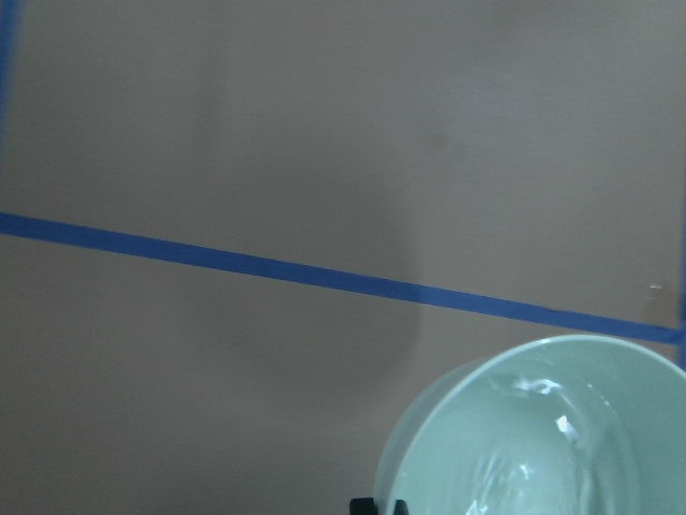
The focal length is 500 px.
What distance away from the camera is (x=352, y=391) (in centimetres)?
27.2

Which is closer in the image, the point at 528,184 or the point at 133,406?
the point at 133,406

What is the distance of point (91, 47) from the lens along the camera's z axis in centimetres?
25.0

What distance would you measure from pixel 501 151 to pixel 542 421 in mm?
156

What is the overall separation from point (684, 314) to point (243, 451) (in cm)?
28.3

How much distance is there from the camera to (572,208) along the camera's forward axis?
0.993 feet

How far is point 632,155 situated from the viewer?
0.312 metres

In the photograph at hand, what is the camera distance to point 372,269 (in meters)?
0.276

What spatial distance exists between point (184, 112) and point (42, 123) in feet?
0.224

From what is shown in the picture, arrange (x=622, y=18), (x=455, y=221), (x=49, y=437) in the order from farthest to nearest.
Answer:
1. (x=622, y=18)
2. (x=455, y=221)
3. (x=49, y=437)

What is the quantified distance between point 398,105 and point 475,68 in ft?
0.177

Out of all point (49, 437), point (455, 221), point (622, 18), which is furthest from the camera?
point (622, 18)

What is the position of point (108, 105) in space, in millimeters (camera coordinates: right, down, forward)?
(-118, -78, 251)

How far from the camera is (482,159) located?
0.292m

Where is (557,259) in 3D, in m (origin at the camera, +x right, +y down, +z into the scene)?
(0.129, 0.000, 0.299)

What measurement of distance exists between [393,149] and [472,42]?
0.269 ft

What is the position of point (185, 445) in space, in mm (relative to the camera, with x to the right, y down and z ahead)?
(-80, 95, 254)

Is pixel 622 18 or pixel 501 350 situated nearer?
pixel 501 350

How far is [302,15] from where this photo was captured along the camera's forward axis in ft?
0.895

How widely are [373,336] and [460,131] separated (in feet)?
0.422

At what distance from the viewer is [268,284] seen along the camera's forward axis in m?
0.265

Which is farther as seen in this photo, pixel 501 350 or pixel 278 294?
pixel 501 350

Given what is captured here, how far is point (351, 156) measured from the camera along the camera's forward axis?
0.276 m
